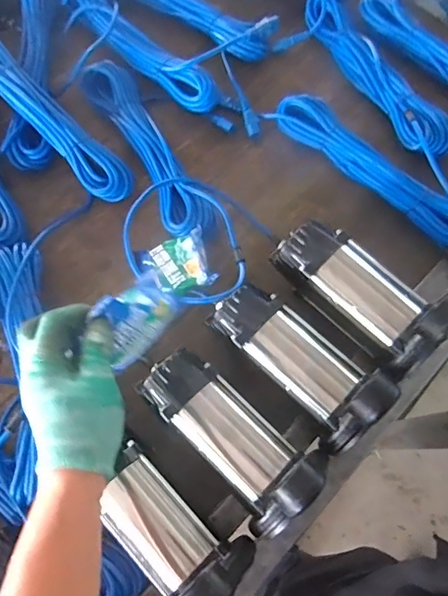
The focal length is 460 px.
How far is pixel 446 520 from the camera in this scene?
124.2 centimetres

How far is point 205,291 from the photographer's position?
673 millimetres

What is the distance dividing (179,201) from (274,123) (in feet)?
0.767

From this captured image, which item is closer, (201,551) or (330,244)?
(201,551)

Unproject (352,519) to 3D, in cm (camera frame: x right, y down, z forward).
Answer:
(35.9, 61.8, 124.9)

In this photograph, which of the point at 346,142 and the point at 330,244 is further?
the point at 346,142

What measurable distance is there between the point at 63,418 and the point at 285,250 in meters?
0.386

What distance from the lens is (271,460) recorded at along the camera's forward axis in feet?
1.750

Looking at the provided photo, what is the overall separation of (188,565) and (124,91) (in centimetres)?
68.2

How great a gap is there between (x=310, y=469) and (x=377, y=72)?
0.649m

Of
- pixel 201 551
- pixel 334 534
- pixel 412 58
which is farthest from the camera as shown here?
pixel 334 534

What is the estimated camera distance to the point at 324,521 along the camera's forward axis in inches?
49.14

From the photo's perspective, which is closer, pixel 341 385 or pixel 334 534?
pixel 341 385

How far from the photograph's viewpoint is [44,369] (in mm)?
352

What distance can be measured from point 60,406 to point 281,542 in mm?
365

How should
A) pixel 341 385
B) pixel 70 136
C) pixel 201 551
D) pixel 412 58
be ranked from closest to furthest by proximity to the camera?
pixel 201 551 → pixel 341 385 → pixel 70 136 → pixel 412 58

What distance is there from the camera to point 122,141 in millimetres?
782

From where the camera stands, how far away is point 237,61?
801 millimetres

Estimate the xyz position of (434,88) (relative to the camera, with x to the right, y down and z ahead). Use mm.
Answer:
(358, -354, 789)

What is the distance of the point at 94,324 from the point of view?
1.285ft

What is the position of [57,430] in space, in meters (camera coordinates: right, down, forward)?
(-0.123, 0.098, 0.339)

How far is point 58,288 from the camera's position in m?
0.648

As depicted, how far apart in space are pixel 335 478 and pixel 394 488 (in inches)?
32.33
